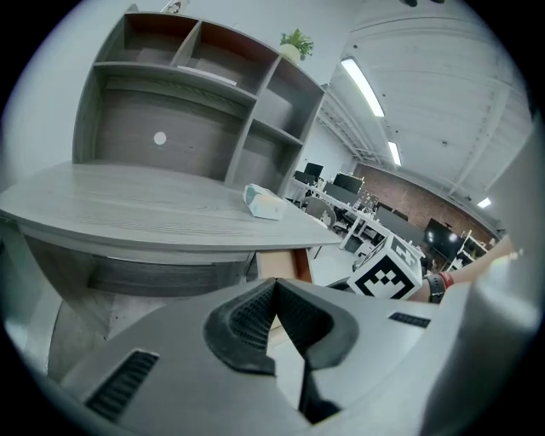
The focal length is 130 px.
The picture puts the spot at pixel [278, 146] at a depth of 23 inches.
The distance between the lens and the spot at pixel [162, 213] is 7 inches.
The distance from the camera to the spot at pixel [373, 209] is 85 inches.
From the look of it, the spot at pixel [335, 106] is 84 inches from the camera.
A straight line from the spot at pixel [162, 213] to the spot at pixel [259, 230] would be 7 inches long.
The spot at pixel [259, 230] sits 10 inches from the camera.
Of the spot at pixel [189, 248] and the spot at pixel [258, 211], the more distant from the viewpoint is the spot at pixel [258, 211].
